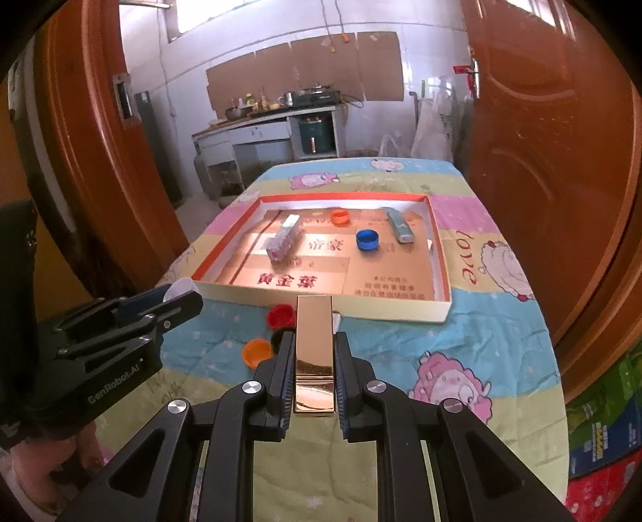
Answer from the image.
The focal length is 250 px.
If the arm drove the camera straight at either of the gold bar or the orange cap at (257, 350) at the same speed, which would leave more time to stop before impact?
the orange cap
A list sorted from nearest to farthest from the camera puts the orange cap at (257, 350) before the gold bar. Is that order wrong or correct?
wrong
